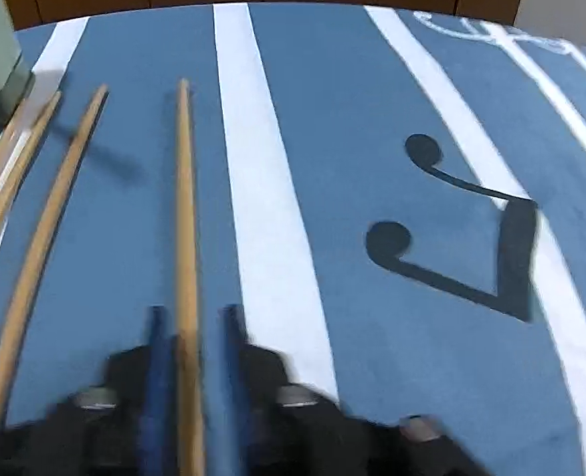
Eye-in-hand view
Straight-line distance, the chopstick at <186, 211> to the spot at <271, 65>?
Answer:
13.1cm.
Estimate how far the spot at <343, 219> lies from the spot at <320, 295> in the physical scene.
Answer:
3.9cm.
Less than 9cm between the lens and the chopstick at <186, 211>?
Answer:
No.
which of the spot at <374, 339> and the spot at <207, 187> does the camera see from farther away
Answer:
The spot at <207, 187>.
